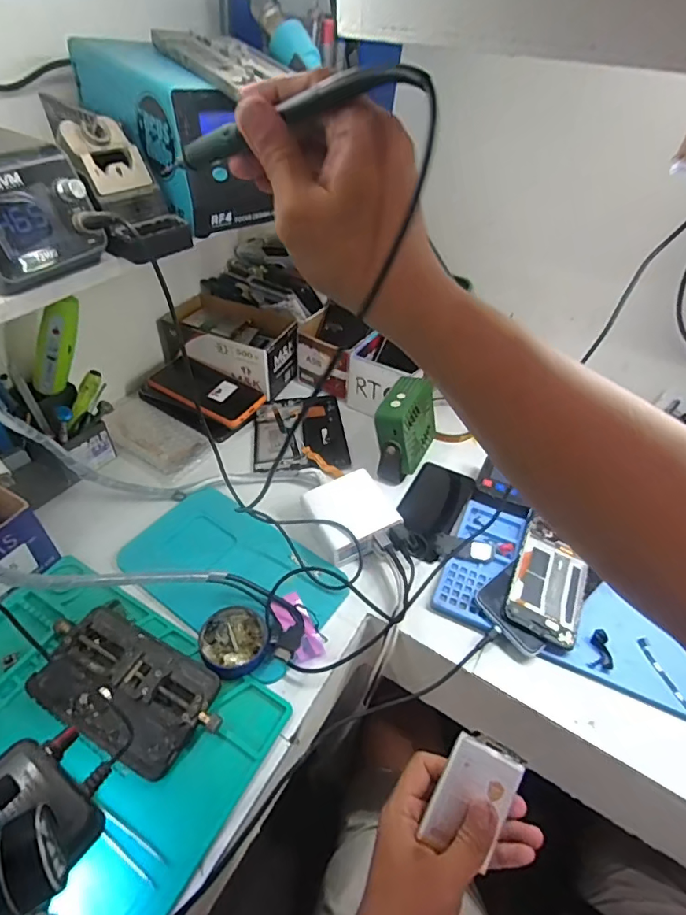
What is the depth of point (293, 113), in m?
0.254
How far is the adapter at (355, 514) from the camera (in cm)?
54.7
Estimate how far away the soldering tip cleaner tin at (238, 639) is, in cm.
45.1
